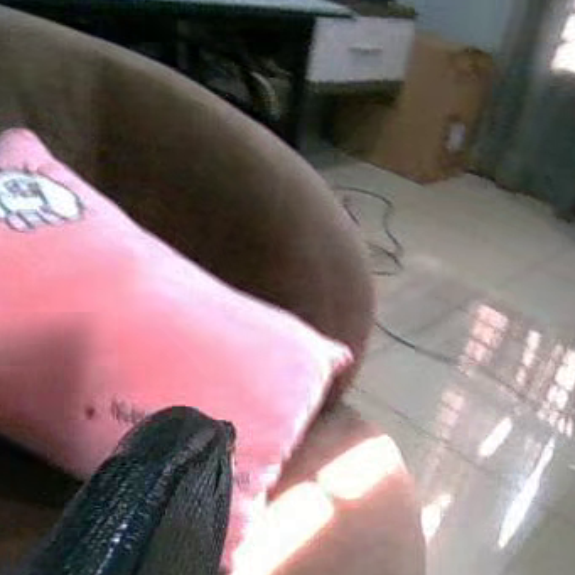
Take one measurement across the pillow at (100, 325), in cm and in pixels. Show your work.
True size ≈ 20.6 cm
Opposite edges: (26, 448), (154, 238)
Size in pixels = √((154 − 26)² + (448 − 238)²) = 246 px
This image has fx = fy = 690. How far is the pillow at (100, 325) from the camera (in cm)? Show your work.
Distance from the camera = focal length × true size / size in pixels = 690 × 20.6 / 246 = 57.8 cm
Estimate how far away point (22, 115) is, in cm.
64.2
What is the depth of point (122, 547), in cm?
6.5
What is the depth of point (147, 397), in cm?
53.5
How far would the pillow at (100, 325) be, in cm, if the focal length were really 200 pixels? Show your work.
Distance from the camera = focal length × true size / size in pixels = 200 × 20.6 / 246 = 16.7 cm
